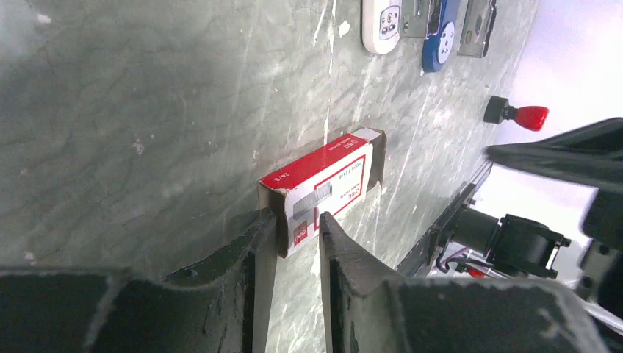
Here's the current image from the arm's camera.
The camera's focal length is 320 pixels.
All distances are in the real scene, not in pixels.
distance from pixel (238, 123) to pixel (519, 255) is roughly 0.477 m
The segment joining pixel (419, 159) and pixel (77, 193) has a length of 0.274 m.
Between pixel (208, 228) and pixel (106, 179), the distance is 0.044 m.
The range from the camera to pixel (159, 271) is 0.113 m.
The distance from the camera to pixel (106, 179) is 0.088 m.
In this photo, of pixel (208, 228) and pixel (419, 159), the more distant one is pixel (419, 159).
